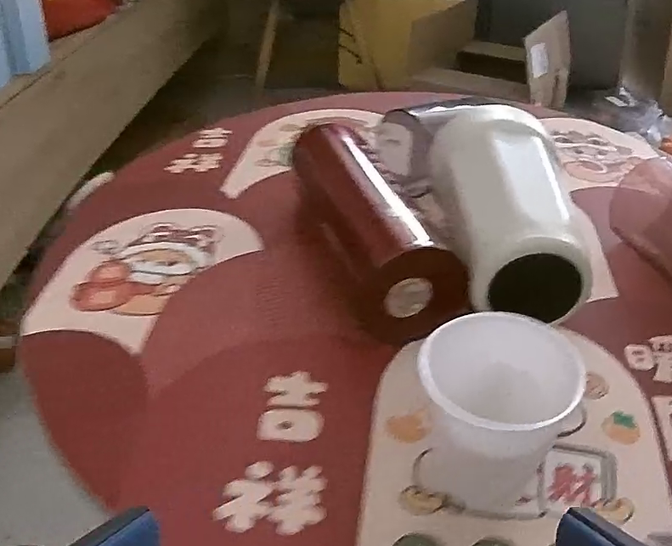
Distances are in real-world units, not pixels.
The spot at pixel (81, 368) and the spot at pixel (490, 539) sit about 9.5 in from each other.
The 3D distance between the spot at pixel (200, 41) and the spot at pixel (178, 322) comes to 60.6 in.
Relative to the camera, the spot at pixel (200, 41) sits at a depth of 67.3 in.
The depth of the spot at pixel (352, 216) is 14.2 in.
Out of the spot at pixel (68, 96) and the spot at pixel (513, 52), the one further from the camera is the spot at pixel (513, 52).
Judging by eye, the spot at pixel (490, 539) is 9.7 in from the camera.
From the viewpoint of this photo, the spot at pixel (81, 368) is 13.4 in away.
